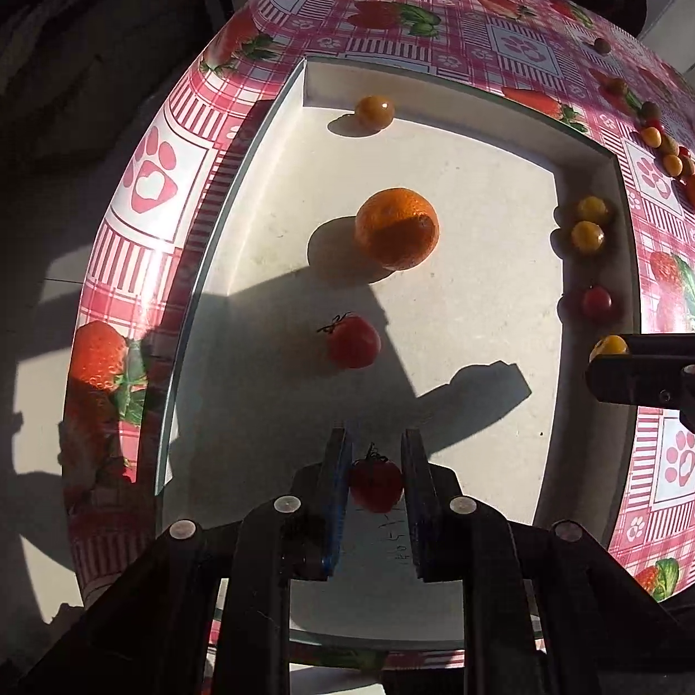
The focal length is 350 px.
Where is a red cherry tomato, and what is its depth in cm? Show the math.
Position in the image: (353, 340)
Edges: (341, 315), (362, 367)
Size in pixels = √((362 - 341)² + (367 - 315)²) = 56 px
True size ≈ 2.3 cm
Distance from the camera = focal length × true size / size in pixels = 350 × 2.3 / 56 = 14.4 cm
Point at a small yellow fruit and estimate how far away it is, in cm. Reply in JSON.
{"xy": [589, 237], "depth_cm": 16.6}
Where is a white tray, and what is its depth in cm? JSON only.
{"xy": [257, 396], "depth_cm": 15.0}
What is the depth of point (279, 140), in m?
0.17
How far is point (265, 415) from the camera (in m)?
0.15
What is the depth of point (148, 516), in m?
0.13
